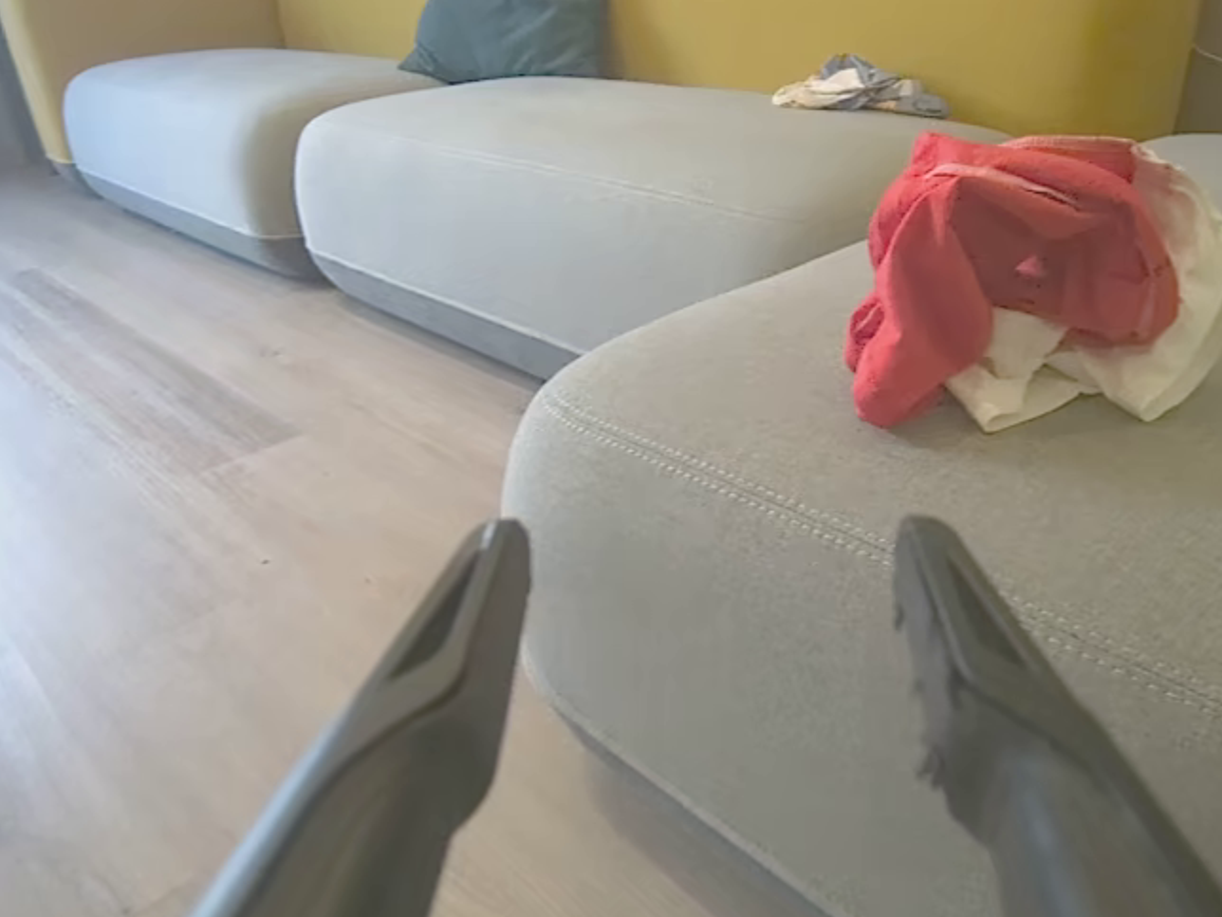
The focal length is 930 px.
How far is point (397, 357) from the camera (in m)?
1.480
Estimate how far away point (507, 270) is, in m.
1.261
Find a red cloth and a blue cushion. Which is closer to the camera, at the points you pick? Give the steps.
Red cloth: pixel (1010, 228), depth ≈ 43.6 cm
Blue cushion: pixel (511, 23), depth ≈ 175.7 cm
Compare the depths: 43.6 < 175.7
Closer: red cloth
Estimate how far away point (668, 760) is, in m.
0.569
